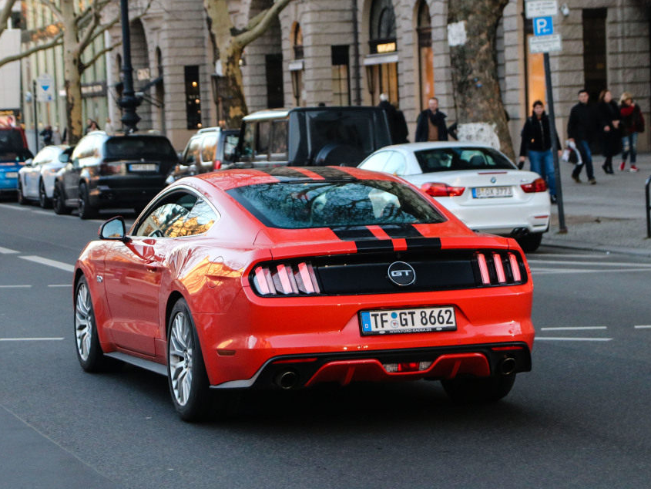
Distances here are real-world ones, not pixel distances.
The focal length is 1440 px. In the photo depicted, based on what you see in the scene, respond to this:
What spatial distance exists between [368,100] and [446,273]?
3940 cm

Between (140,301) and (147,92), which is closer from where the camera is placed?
(140,301)

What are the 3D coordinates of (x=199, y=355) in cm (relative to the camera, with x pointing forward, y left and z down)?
(729, 64, 56)

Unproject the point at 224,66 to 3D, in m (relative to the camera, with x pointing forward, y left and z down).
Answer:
(33.24, 2.33, -4.10)

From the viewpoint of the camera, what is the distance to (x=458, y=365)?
284 inches

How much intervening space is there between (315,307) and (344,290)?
189mm

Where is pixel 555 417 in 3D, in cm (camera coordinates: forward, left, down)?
(746, -119, 89)

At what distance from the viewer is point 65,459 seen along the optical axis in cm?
676

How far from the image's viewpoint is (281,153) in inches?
817

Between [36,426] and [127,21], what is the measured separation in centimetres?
2944

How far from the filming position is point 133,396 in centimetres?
858

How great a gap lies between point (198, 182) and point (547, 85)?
443 inches

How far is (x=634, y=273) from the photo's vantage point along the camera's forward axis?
1463cm

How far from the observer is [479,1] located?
21.4 meters

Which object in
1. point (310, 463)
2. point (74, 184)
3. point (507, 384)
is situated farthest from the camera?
point (74, 184)

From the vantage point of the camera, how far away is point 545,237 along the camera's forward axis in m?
18.9

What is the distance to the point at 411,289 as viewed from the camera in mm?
7138

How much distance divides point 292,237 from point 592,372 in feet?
8.48

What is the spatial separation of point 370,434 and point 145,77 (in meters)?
58.0

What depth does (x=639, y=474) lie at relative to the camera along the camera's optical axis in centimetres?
613

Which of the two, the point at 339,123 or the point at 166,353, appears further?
the point at 339,123

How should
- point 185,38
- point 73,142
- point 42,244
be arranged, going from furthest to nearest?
1. point 185,38
2. point 73,142
3. point 42,244
